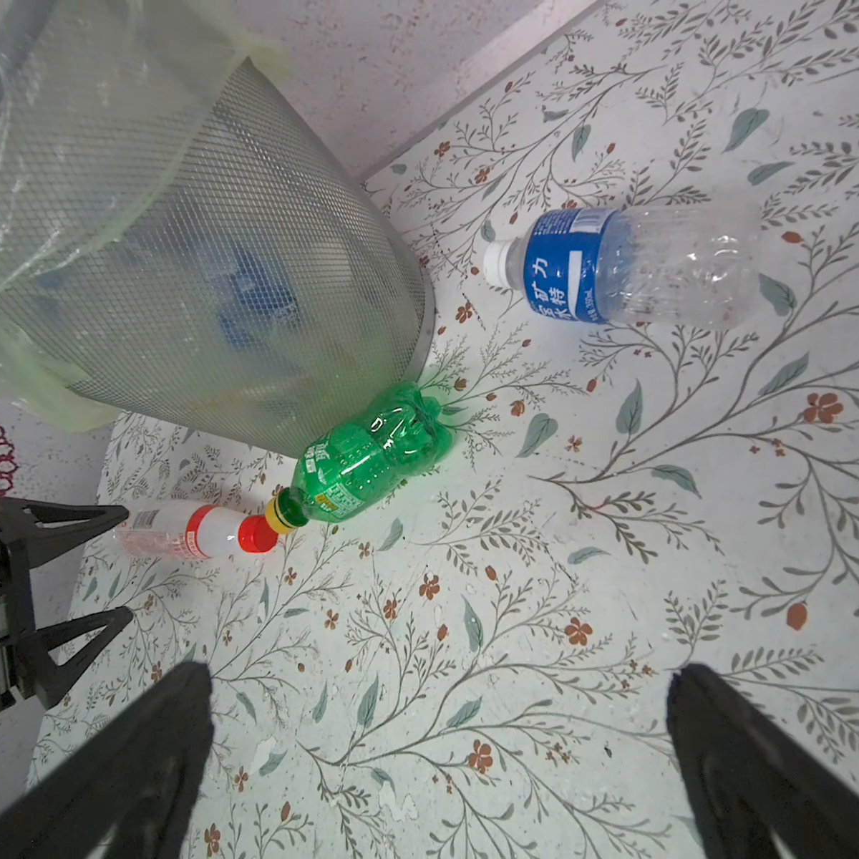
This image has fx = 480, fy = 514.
> Would the gripper still be short of the blue-labelled bottle seen at x=616, y=269 after advancing 4.5 inches in the direction it points? Format: JSON
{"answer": true}
> Is the blue-labelled bottle seen at x=616, y=269 positioned to the left or right of the gripper in this frame? Format: JSON
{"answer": "right"}
> how far up or down should you move the gripper, in its own frame, to line up on the blue-labelled bottle seen at x=616, y=269? I need it in inches. Format: JSON Positive means down.
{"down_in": -1.6}
